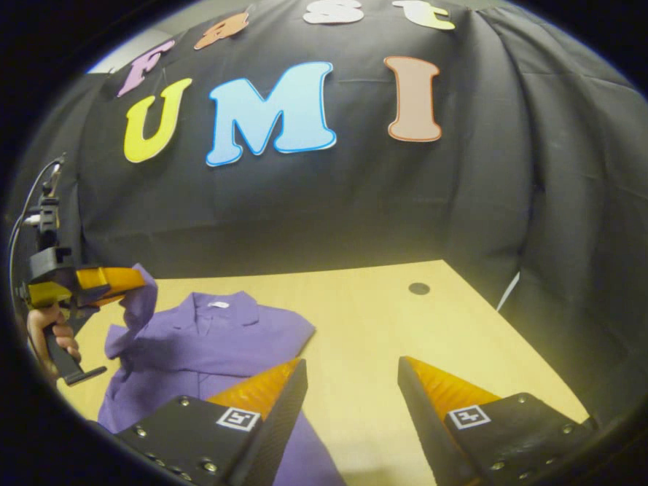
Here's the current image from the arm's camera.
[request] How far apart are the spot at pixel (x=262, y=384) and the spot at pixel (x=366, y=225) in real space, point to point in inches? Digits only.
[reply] 21.7
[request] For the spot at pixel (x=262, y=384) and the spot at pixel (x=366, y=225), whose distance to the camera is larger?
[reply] spot at pixel (x=366, y=225)
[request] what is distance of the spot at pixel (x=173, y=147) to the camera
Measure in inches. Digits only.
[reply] 21.2
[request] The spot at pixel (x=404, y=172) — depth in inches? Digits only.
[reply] 21.9
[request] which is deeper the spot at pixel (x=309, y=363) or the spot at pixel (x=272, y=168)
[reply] spot at pixel (x=272, y=168)
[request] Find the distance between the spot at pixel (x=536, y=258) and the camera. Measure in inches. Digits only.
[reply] 18.2
